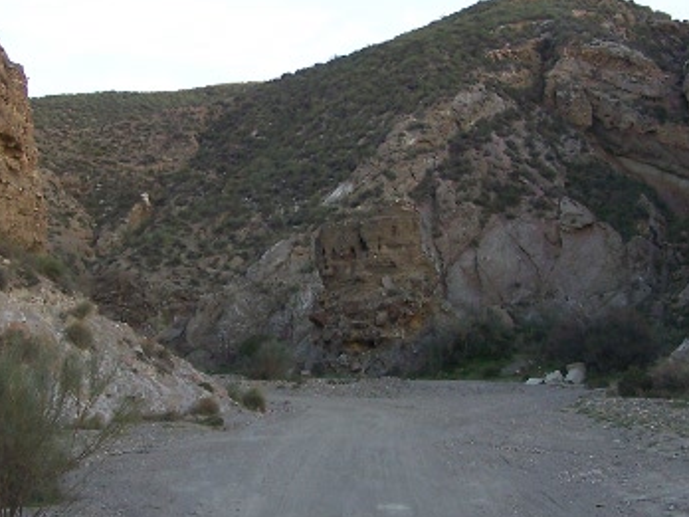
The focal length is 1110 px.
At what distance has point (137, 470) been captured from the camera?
657 inches

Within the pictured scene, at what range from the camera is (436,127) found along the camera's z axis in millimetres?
56187

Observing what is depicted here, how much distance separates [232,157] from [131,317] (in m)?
16.8

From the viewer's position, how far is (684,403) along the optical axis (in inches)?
1082

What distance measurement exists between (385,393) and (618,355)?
913cm

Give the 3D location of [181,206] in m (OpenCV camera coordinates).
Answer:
(-8.83, -2.77, 59.20)

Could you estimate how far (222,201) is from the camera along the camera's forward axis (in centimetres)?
5838

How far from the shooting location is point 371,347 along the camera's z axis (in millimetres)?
47583

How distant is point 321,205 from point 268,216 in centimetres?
344

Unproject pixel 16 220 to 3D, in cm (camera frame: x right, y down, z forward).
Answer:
(-889, -102, 2944)

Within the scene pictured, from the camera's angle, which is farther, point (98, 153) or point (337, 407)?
point (98, 153)

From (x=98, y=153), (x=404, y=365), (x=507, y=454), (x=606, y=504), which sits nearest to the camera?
(x=606, y=504)

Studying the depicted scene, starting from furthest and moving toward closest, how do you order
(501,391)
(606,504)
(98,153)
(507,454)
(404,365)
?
(98,153), (404,365), (501,391), (507,454), (606,504)

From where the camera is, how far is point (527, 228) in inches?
2080

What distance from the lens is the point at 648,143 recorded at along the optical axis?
57.2 meters

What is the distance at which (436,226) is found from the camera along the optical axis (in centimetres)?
5173

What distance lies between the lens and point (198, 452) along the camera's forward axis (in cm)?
1930

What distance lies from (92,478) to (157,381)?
10.4m

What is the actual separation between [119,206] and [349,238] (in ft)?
59.5

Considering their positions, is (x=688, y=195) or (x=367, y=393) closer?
(x=367, y=393)

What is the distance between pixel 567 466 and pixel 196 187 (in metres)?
46.7

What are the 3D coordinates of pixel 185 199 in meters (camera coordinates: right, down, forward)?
(-8.74, -3.24, 60.06)

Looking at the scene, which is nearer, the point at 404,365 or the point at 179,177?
the point at 404,365
